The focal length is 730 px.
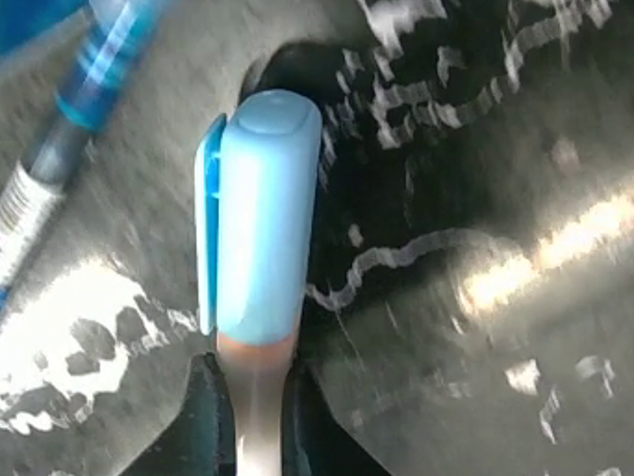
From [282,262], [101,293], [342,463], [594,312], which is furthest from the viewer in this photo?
[101,293]

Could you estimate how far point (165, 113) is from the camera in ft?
0.443

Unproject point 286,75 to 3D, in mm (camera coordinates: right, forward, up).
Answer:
(-5, 127, 28)

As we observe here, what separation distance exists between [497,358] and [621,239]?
1.36 inches

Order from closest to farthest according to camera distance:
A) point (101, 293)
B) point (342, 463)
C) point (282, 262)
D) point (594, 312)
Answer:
point (342, 463)
point (282, 262)
point (594, 312)
point (101, 293)

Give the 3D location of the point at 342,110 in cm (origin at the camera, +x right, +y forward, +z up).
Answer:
(0.4, 12.8, 2.2)

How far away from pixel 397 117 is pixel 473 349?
0.051m

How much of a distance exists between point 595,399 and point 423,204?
0.184 feet

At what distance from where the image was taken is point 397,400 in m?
0.160

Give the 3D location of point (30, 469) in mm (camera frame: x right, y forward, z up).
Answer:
(-82, 198, -66)

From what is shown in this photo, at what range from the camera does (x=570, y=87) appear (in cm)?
12.0

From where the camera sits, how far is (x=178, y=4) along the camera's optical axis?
124 mm

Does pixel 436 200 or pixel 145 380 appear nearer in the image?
pixel 436 200

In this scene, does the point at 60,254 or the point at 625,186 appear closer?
the point at 625,186

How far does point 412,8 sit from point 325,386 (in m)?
0.083

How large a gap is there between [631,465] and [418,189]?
7.9 cm

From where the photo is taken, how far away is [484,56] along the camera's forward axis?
12.0 cm

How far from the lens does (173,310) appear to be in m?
0.158

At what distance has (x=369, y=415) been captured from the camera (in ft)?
0.536

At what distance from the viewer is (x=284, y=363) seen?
0.438 ft

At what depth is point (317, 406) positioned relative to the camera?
0.373 feet

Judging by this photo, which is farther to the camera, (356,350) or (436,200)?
(356,350)
